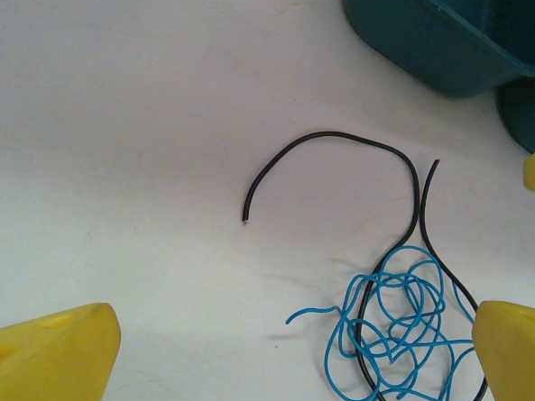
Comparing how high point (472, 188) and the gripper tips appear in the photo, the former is higher.
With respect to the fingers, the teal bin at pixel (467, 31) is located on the right.
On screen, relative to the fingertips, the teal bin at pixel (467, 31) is higher.
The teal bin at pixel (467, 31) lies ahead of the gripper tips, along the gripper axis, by 163 mm.
